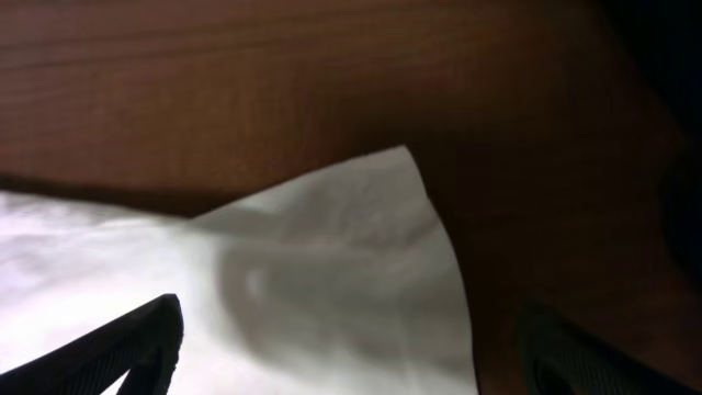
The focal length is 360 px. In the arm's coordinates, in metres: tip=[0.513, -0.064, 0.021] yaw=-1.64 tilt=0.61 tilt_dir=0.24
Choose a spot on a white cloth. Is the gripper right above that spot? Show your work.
White cloth: at (310, 273)
Where the gripper would land: (363, 310)
Offset right in the picture: about -0.019 m
Offset up in the picture: about 0.012 m
Picture right, in the arm's axes = (cos(yaw), sin(yaw)) = (cos(-1.64), sin(-1.64)) = (-0.069, -0.998)
Picture up, in the arm's axes = (-sin(yaw), cos(yaw)) = (0.998, -0.069)
Move = offset right * picture right + offset up * picture up = -0.019 * (-0.069, -0.998) + 0.012 * (0.998, -0.069) = (0.013, 0.018) m
New position = tip + move = (0.513, -0.064) + (0.013, 0.018) = (0.526, -0.046) m
Distance to move = sqrt(0.013^2 + 0.018^2) = 0.022 m
Lined up (within 0.02 m)? 0.022 >= 0.02, so no
